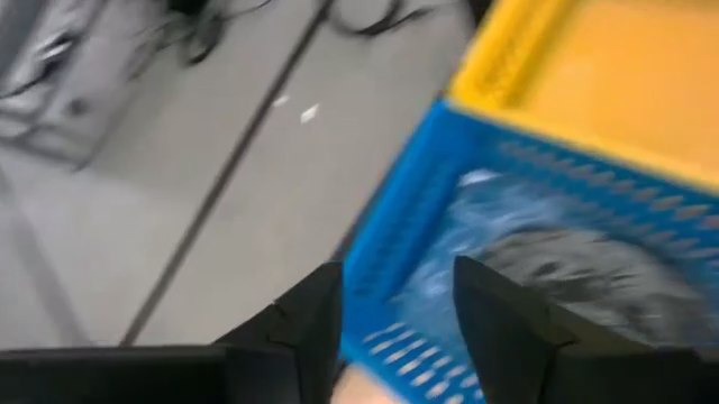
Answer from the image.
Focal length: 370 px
<question>Give me the range from the camera to the point at <75, 306>.</question>
<answer>178.8 cm</answer>
<question>So how far away from us is the point at <551, 202> in this picture?</question>
<answer>16.1 cm</answer>
<question>For the log: distance between the point at <548, 141> and the point at <604, 80>?</question>
<answer>6.9 cm</answer>
